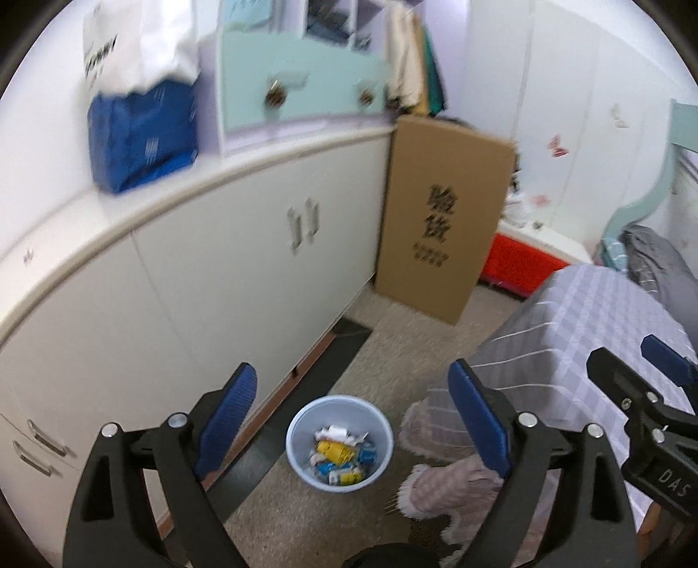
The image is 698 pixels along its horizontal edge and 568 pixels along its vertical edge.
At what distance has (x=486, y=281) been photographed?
138.5 cm

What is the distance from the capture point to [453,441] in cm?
42.2

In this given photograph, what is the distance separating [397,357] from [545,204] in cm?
126.1

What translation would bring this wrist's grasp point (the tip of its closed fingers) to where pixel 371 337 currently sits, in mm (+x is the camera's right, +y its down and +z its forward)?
(88, 161, 997)

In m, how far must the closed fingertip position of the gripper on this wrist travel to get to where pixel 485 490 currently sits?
0.280

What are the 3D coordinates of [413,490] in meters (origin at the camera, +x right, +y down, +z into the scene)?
(0.108, 0.344, 0.363)

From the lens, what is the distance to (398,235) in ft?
3.566

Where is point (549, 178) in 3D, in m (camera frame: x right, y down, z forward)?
(1.148, -0.654, 1.131)

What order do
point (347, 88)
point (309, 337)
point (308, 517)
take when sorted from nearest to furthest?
1. point (308, 517)
2. point (347, 88)
3. point (309, 337)

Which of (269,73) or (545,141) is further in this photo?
(545,141)

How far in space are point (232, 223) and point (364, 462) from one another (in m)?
0.709

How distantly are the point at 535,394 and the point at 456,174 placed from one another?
0.811 m

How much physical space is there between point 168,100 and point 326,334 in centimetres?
97.8

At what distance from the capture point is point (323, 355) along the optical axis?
104.9 centimetres

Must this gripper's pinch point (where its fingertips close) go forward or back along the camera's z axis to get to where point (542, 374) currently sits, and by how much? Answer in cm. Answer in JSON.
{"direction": "forward", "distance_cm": 8.8}

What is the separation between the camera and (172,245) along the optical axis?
0.346 metres

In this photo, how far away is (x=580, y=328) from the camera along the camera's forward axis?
0.241 metres

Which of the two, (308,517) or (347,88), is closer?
(308,517)

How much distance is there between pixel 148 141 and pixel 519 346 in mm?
687

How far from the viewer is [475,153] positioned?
2.419ft

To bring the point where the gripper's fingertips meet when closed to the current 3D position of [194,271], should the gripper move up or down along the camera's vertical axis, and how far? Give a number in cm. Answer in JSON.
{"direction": "up", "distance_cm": 7.0}

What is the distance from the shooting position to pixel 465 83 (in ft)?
3.453

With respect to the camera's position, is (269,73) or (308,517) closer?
(269,73)

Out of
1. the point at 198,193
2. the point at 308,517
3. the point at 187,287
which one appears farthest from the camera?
the point at 308,517

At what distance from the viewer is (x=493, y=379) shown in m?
0.324

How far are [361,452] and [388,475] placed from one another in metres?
0.138

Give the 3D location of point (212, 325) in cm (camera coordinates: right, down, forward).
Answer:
(-28.1, 6.8, 48.9)
